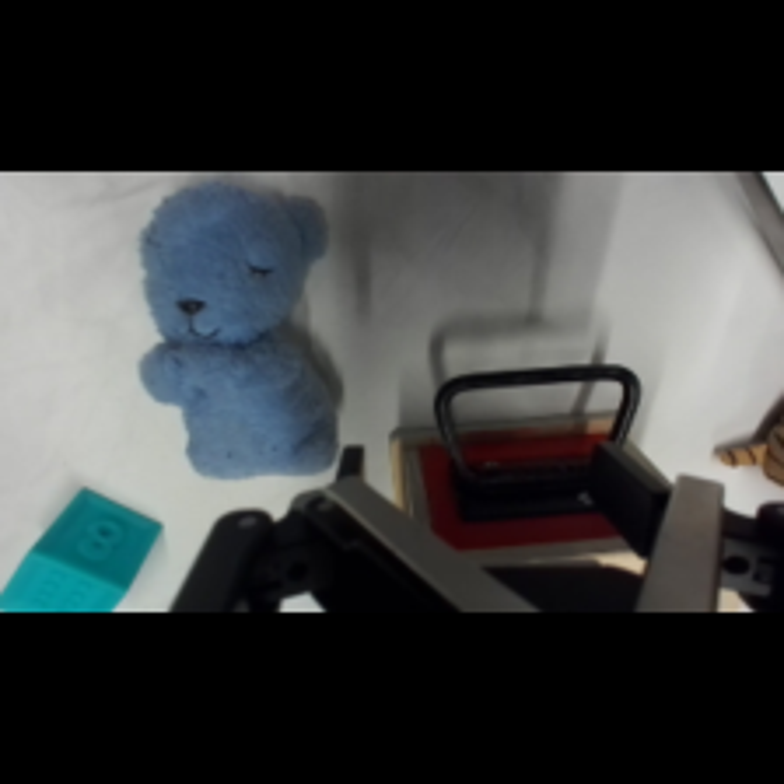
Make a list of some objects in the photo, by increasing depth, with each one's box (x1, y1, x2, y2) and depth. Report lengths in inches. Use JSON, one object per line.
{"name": "blue teddy bear", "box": [140, 182, 336, 480], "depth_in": 6.9}
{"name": "teal block", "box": [0, 490, 161, 612], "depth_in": 10.1}

